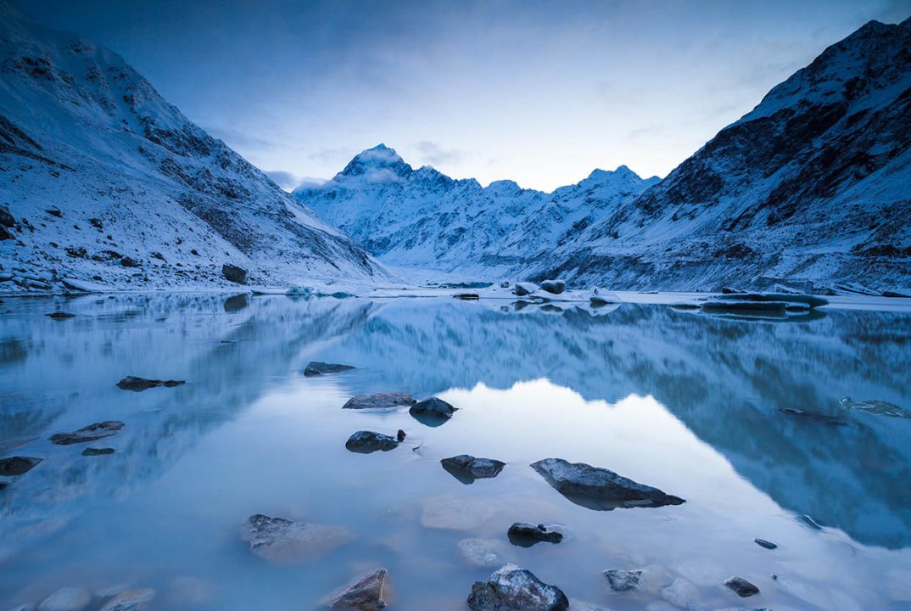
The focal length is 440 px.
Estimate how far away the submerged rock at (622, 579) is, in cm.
302.6
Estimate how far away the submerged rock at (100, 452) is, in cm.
510.5
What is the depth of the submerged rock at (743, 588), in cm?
295.3
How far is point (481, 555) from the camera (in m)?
3.352
